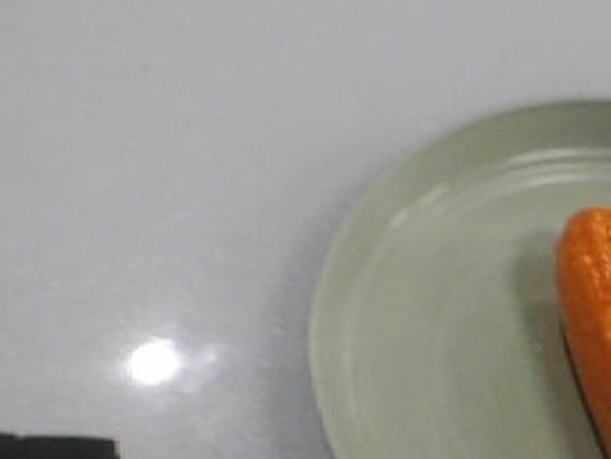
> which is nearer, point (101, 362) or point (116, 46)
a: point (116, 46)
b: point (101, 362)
b
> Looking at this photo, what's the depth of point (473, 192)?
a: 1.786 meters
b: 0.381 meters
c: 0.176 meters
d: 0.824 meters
b
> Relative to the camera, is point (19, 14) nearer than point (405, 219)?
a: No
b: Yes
a
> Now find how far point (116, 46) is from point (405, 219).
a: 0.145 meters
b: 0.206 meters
a
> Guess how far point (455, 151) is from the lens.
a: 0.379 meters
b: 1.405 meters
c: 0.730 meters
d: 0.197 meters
a
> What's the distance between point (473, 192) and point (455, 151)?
0.015 meters
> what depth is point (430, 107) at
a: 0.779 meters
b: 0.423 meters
b
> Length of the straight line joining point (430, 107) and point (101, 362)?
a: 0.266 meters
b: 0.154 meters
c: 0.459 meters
b
